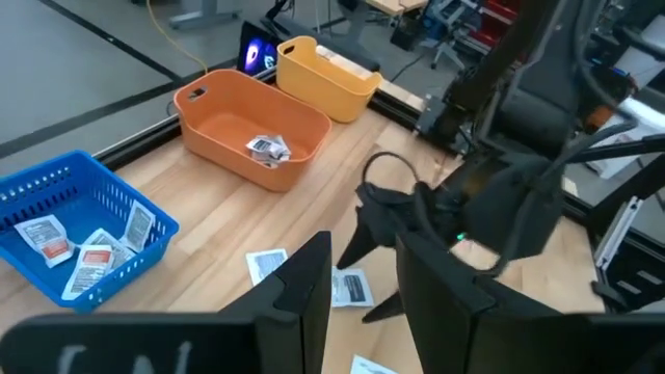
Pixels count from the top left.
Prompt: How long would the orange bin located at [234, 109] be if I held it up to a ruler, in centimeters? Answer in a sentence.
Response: The length of the orange bin located at [234, 109] is about 22.0 centimeters.

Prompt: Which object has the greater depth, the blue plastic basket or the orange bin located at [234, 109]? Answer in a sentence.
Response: For the blue plastic basket versus the orange bin located at [234, 109], the deeper object is the orange bin.

